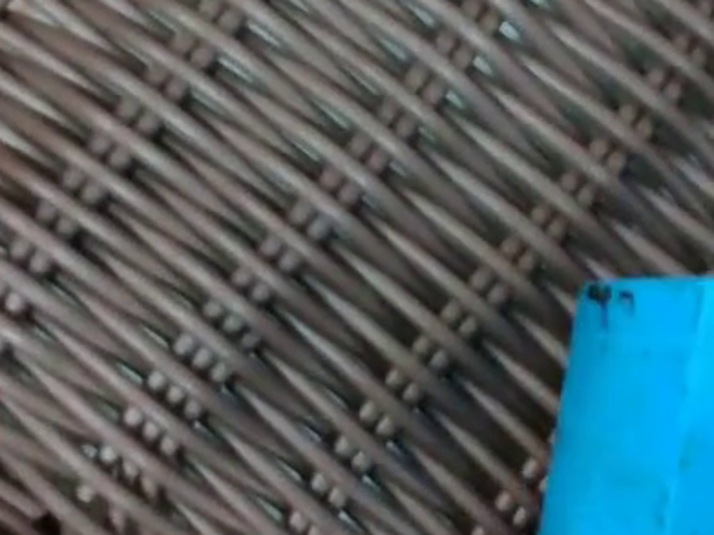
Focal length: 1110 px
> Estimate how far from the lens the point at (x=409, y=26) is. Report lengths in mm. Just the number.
153
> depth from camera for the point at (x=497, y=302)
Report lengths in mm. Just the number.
150
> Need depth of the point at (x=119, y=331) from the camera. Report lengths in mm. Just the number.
148
